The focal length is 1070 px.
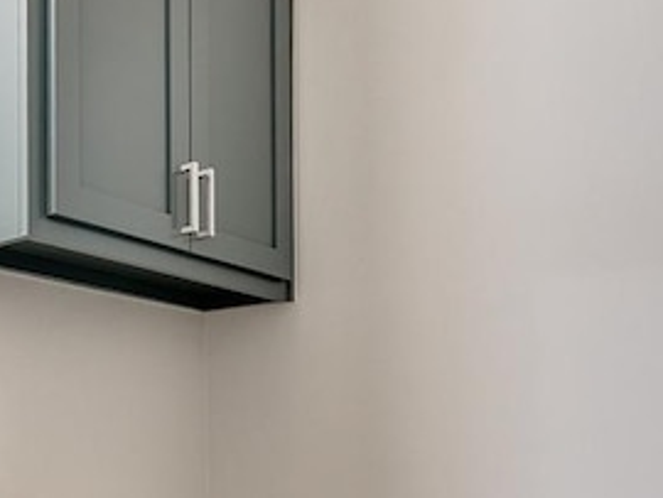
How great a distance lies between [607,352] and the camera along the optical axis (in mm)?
1921

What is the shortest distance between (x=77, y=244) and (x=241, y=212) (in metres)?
0.51

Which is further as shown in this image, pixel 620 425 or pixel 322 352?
pixel 322 352

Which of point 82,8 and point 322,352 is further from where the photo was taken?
point 322,352

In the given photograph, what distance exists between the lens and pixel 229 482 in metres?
2.41

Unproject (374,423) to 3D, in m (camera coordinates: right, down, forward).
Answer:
(0.08, 0.35, 2.19)

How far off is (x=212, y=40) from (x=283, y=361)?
0.71 m

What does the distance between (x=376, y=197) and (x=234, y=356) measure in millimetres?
505

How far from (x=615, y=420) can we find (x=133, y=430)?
96cm

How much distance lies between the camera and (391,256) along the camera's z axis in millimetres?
2206

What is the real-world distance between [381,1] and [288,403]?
0.88m

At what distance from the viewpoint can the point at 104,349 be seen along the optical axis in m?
2.17

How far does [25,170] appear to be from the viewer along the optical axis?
5.45 feet

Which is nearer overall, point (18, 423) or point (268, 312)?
point (18, 423)

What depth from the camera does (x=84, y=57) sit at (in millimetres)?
1763

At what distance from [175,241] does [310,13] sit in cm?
72

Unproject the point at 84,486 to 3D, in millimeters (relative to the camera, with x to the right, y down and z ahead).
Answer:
(-495, 480, 2096)

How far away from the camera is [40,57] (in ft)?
5.54

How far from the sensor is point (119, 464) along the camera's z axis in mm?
2183

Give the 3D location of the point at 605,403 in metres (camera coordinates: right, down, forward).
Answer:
(0.46, 0.26, 1.91)

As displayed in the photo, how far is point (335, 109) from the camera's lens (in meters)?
2.33
